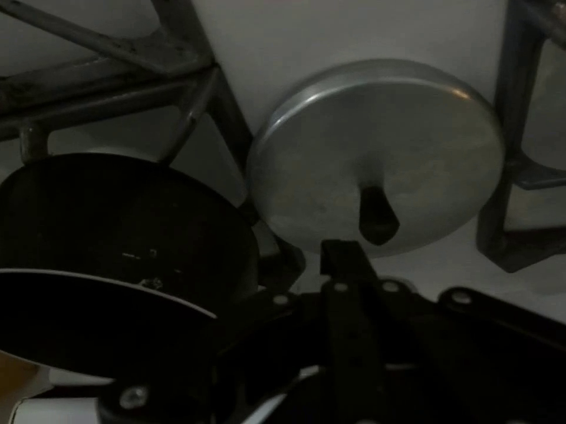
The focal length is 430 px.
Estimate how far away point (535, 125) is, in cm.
25.4
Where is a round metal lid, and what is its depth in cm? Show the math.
Location: (416, 136)
Opposite edges: (249, 188), (499, 128)
Span in the image = √((499 - 249)² + (188 - 128)²) = 257 px
Real span ≈ 14.7 cm
Distance = focal length × real span / span in the image = 430 × 14.7 / 257 = 24.6 cm
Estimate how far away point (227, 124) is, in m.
0.270
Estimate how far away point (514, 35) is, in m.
0.207
